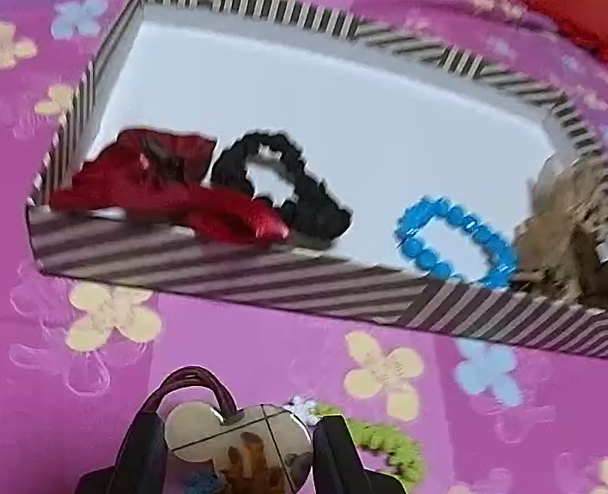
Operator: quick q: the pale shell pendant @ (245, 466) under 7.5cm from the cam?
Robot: No.
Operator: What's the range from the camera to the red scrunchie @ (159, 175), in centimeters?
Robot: 18.0cm.
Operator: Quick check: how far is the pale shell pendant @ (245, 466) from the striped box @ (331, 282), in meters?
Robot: 0.093m.
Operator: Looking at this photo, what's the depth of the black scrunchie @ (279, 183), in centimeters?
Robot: 25.5cm.
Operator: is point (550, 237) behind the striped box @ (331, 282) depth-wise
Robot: Yes.
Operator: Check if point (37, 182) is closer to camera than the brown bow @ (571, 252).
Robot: Yes.
